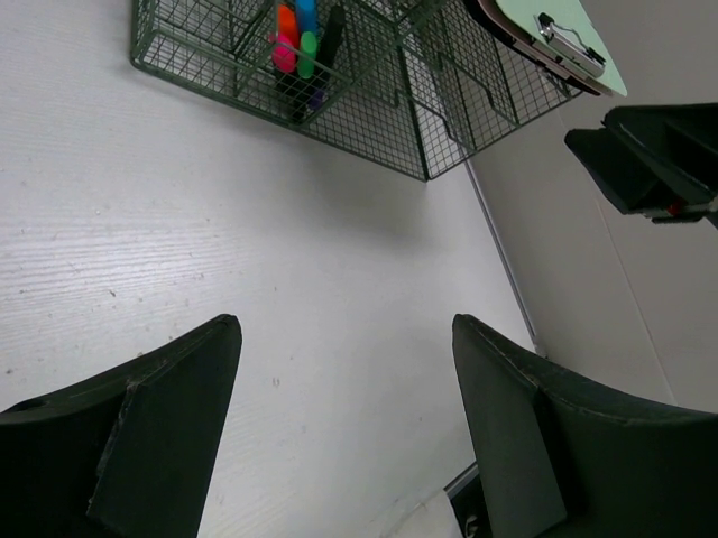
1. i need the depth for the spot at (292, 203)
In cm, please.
Roughly 43.3 centimetres.
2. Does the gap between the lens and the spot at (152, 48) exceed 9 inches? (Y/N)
Y.
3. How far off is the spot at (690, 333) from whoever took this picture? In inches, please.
That's 23.9 inches.
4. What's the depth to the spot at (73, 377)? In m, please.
It's 0.263 metres away.
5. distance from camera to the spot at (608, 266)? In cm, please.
66.3 centimetres, roughly.
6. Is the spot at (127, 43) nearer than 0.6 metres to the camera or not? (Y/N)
Y.
